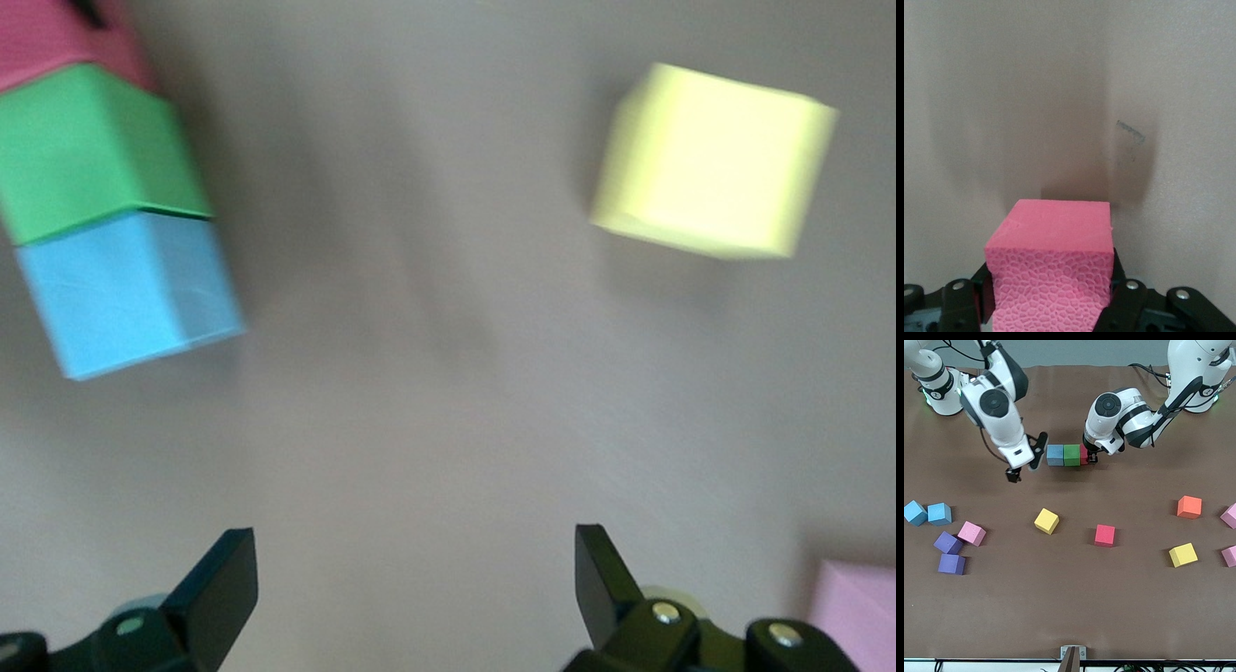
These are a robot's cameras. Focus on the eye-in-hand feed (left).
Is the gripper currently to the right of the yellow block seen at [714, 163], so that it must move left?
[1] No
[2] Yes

[1]

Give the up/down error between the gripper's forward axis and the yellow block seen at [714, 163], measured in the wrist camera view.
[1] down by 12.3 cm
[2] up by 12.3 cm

[2]

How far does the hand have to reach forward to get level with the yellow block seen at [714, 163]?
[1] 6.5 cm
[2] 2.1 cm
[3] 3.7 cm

[1]

